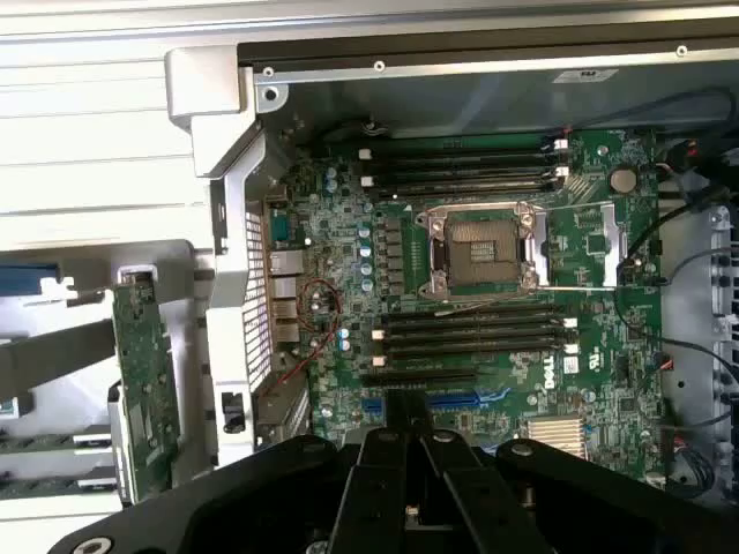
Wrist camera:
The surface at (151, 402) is 0.046 m above the tabletop.
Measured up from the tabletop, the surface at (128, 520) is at 0.297 m.
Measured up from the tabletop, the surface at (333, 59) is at 0.170 m.
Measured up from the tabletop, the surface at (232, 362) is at 0.166 m.
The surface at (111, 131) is 0.000 m above the tabletop.
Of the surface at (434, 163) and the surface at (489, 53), the surface at (489, 53) is higher.
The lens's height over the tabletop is 0.374 m.
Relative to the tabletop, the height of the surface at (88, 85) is 0.000 m.
